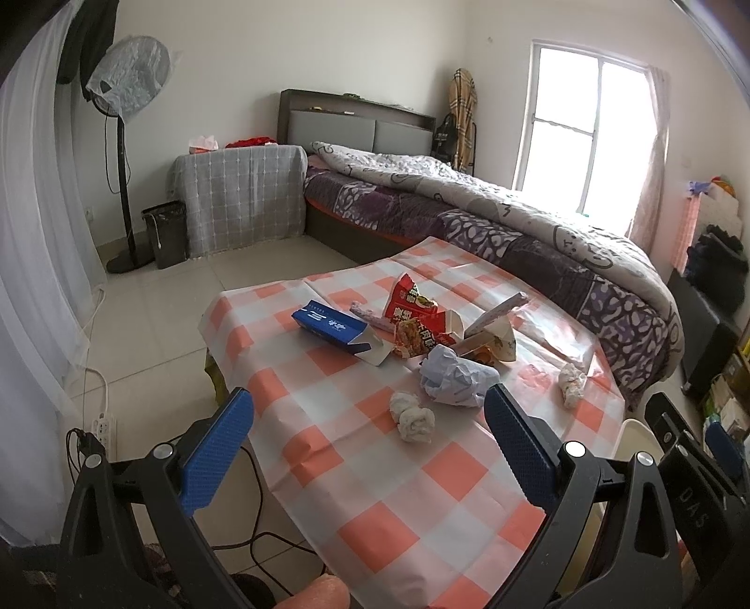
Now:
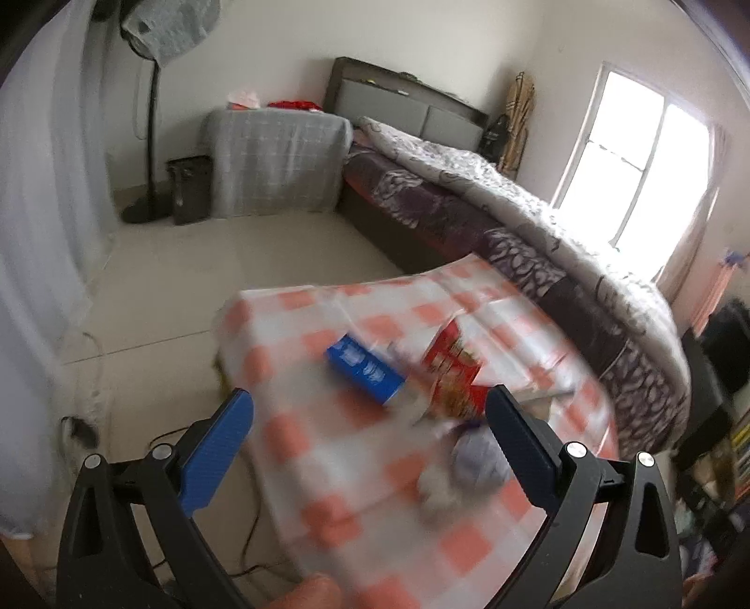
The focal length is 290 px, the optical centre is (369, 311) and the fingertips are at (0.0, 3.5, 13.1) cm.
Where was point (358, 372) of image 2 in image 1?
[324, 324]
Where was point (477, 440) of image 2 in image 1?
[435, 350]
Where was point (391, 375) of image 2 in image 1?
[354, 323]
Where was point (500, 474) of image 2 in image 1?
[465, 375]
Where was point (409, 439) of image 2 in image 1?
[380, 378]
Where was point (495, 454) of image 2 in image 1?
[454, 358]
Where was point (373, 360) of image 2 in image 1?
[337, 314]
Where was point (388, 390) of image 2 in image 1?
[352, 333]
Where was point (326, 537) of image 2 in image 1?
[306, 469]
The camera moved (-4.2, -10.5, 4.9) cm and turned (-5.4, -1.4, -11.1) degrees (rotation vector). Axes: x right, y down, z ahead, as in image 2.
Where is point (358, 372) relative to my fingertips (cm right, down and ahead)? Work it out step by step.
In image 1: (324, 324)
Lens distortion: small
With the camera's turn undone = (324, 324) rotated by (5.4, 1.4, 11.1) degrees = (332, 289)
Disparity in y = 289 - 372 = -83 px
Pixels from centre = 289 - 311 = -22 px
Depth = (focal length * move down - pixels from centre * move ahead) / disparity = (290 * (-10.5) - (-22) * 4.9) / (-83) = (-3045 - (-107.8)) / (-83) = -2937.2 / (-83) = 35.4 cm
Right of the camera = (x - centre x) * depth / focal length = (358 - 369) * 35.4 / 290 = -1.3 cm
Down from the camera = (y - centre y) * depth / focal length = (372 - 311) * 35.4 / 290 = 7.4 cm
From the fingertips = (right, down, depth) - fingertips = (-1.3, 7.4, 35.4) - (0.0, 3.5, 13.1) = (-1.3, 3.9, 22.3) cm
Is that point where the fingertips would close? no
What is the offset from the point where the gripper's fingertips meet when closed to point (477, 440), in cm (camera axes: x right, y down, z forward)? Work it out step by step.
In image 1: (435, 350)
Lens distortion: too large to triangulate
Depth by eye: about 27.2 cm
Right of the camera: about 11.5 cm
Down from the camera: about 13.8 cm
From the fingertips = (right, down, depth) - fingertips = (11.5, 13.8, 27.2) - (0.0, 3.5, 13.1) = (11.5, 10.3, 14.1) cm
Is that point where the fingertips would close? no
